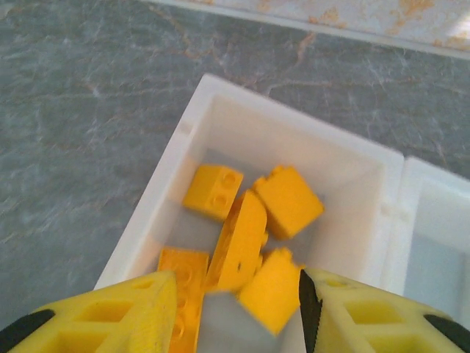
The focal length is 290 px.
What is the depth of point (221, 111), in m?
0.17
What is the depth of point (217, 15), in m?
0.27
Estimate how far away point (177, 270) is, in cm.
18.5
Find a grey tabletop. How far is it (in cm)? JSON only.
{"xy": [73, 110], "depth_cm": 22.4}
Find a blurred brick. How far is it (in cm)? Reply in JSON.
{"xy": [269, 298], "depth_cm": 17.0}
